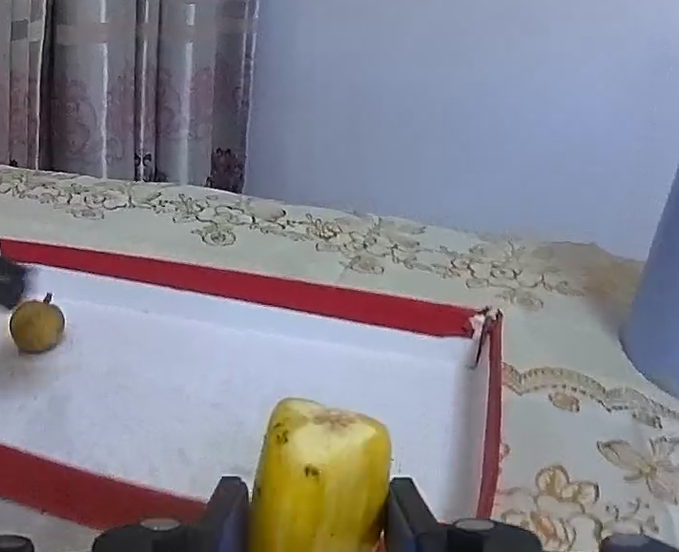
range to point (266, 211) (centimeters)	62.2
range to point (304, 39) (centimeters)	130.0
point (237, 76) depth from viewpoint (centimeters)	134.3
camera-to-point (413, 62) distance (centimeters)	118.8
farther one between point (424, 54) and point (27, 474)	point (424, 54)
line length point (424, 54) to point (266, 211) (centimeters)	67.1
measured depth of point (327, 127) (centimeters)	131.6
